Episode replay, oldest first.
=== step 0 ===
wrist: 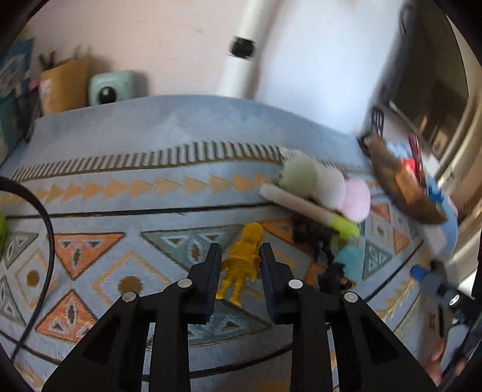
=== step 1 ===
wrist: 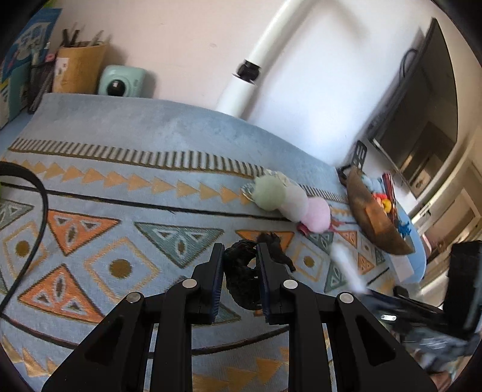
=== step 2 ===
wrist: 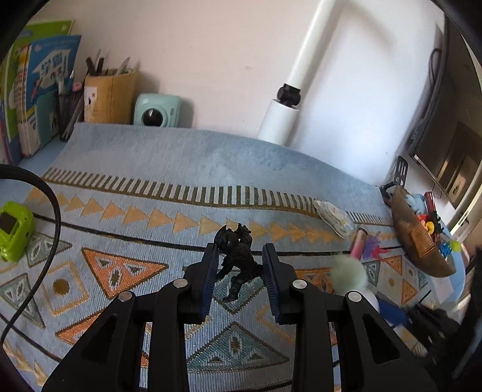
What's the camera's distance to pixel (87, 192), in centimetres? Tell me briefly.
It's about 16.3 centimetres away.
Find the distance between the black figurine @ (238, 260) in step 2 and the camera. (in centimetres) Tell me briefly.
Estimated at 11.5 centimetres.
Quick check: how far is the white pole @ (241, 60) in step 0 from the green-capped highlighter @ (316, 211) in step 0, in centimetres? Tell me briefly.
Somewhere around 21.5 centimetres.
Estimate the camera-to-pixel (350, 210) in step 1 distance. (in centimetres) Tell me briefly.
Somewhere near 37.8 centimetres.
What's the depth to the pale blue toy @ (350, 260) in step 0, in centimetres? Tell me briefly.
The pale blue toy @ (350, 260) in step 0 sits about 13.5 centimetres away.
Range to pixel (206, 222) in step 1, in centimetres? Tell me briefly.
Depth: 17.9 centimetres.
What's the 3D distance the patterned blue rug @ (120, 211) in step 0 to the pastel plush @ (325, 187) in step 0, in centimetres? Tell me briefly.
It's about 19.9 centimetres.
